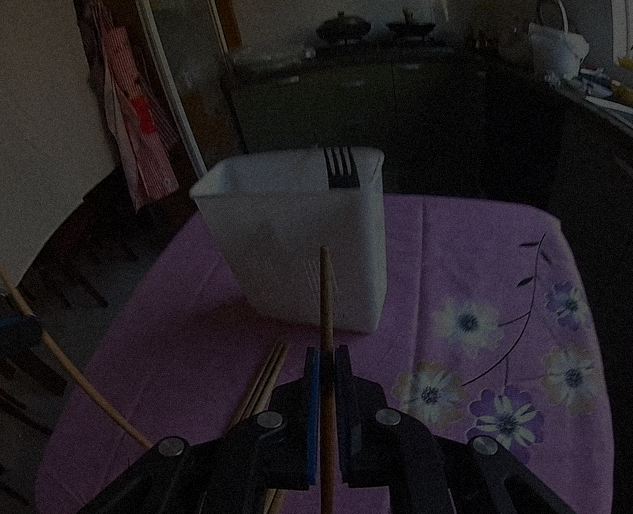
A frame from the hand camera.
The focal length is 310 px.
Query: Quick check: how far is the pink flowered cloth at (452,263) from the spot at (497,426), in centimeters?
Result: 19.0 cm
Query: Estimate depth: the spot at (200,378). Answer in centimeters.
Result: 28.5 cm
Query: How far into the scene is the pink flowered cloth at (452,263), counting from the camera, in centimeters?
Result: 33.4 cm
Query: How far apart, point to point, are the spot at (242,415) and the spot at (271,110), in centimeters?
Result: 166.3 cm
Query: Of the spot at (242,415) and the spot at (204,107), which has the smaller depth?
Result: the spot at (242,415)
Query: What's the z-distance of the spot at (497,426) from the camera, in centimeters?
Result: 19.4 cm
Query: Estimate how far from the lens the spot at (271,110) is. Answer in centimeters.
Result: 159.6 cm
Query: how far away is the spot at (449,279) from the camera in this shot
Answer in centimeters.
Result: 31.8 cm
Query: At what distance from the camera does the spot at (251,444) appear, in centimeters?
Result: 6.7 cm
